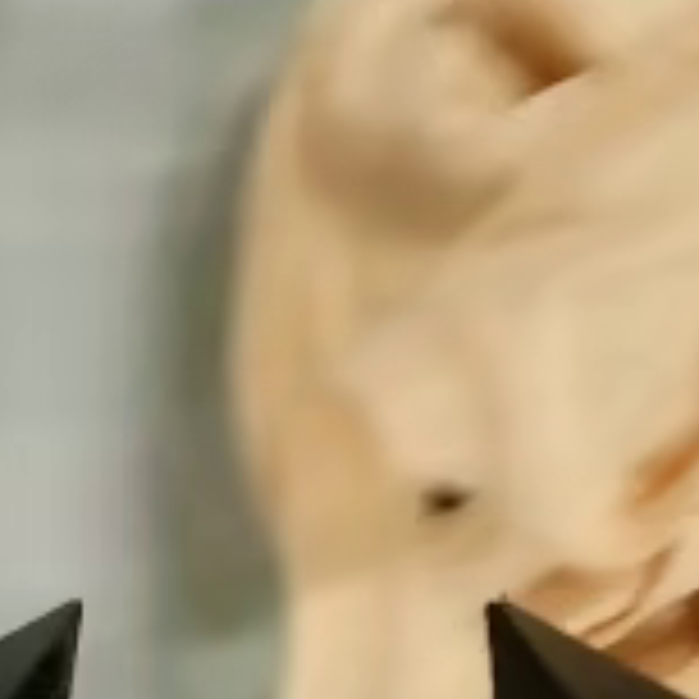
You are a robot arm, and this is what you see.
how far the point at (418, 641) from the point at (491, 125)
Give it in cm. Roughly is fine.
15

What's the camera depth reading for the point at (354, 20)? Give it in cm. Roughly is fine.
29

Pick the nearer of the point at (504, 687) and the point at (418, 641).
point at (504, 687)

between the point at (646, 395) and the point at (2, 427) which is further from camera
point at (646, 395)

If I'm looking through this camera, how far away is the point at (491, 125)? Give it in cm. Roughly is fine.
30

